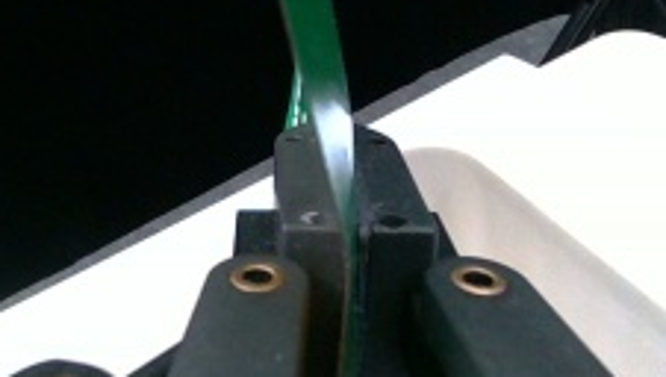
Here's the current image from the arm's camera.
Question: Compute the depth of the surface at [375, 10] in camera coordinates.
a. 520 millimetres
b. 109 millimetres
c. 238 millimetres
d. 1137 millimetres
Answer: d.

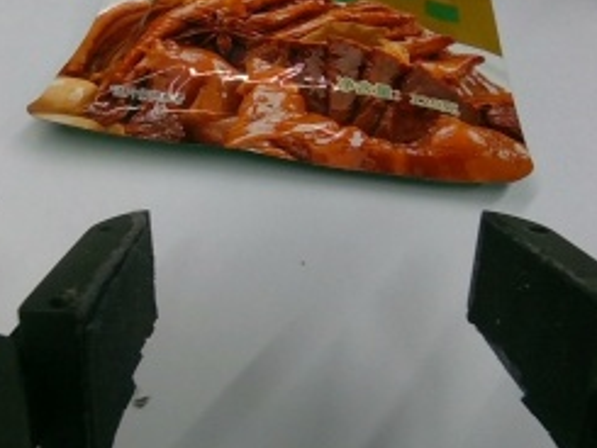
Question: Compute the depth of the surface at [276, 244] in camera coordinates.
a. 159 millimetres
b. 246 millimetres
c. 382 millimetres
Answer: a.

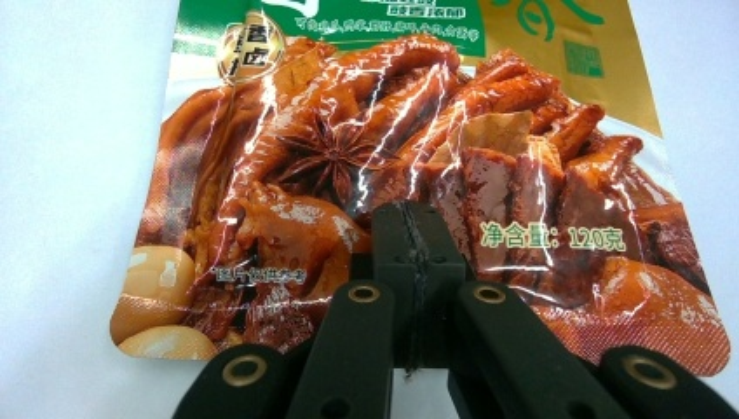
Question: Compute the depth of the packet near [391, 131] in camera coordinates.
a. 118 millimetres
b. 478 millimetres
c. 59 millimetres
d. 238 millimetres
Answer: a.

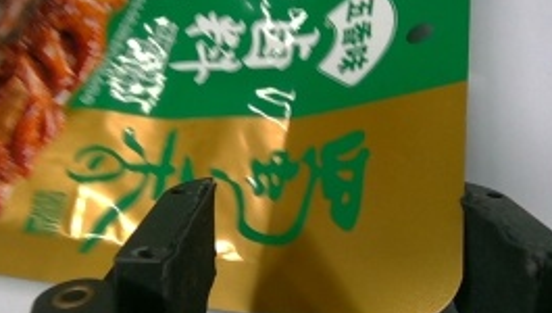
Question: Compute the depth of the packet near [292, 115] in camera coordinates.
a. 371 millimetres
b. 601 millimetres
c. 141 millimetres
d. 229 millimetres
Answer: c.

